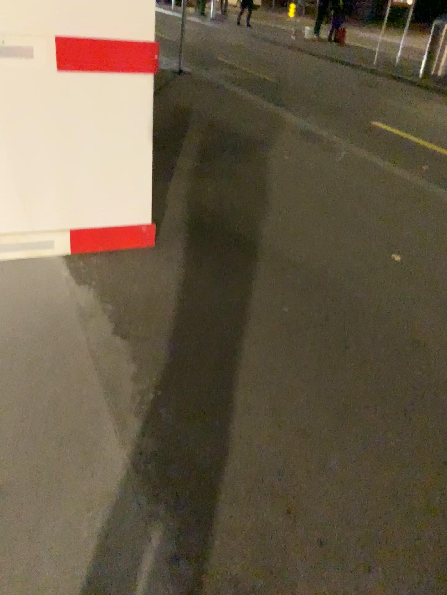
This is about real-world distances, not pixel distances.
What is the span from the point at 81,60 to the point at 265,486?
2.06m

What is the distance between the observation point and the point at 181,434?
175cm

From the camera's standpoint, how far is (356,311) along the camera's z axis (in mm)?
2602

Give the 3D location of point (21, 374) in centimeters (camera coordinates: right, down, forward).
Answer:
(-79, 33, 192)

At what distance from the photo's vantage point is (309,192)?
423 cm

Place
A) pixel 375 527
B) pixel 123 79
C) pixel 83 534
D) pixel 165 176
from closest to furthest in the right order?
pixel 83 534
pixel 375 527
pixel 123 79
pixel 165 176

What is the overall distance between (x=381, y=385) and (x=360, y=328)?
419 mm

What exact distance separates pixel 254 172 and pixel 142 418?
10.7ft

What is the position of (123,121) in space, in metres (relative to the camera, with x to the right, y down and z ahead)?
(-0.53, -0.90, 2.61)

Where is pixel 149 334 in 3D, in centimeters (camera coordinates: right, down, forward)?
(-33, 20, 220)

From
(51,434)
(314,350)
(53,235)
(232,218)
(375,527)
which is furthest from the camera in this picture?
(232,218)

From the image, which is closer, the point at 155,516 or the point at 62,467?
the point at 155,516

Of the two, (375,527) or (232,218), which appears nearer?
(375,527)

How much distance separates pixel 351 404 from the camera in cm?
200

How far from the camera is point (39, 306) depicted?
7.43 feet

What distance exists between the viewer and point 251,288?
8.70ft

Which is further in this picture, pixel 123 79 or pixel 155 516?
pixel 123 79

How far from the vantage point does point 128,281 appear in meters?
2.55

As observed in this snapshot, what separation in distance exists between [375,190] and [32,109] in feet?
10.3

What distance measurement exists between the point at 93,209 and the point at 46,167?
1.12ft

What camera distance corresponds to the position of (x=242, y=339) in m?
2.28

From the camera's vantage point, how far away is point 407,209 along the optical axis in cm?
419

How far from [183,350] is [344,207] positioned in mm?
2433
